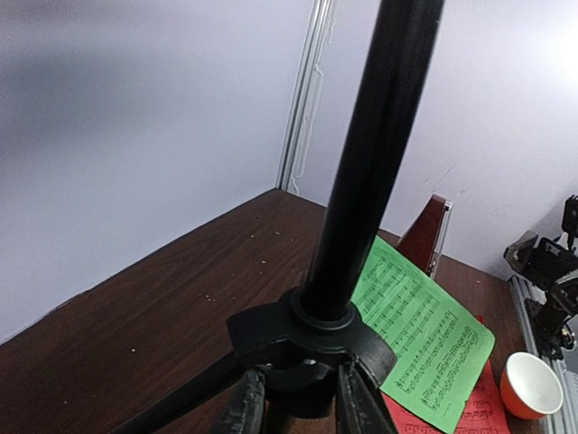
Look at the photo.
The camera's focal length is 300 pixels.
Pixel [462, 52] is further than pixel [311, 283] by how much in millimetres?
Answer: 468 mm
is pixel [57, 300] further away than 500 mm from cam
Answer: no
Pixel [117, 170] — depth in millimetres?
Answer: 378 mm
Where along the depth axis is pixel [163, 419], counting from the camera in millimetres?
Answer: 120 mm
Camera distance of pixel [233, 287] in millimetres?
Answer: 464 mm
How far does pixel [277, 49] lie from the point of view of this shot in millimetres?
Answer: 620 mm
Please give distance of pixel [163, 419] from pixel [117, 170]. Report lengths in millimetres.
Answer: 365 mm
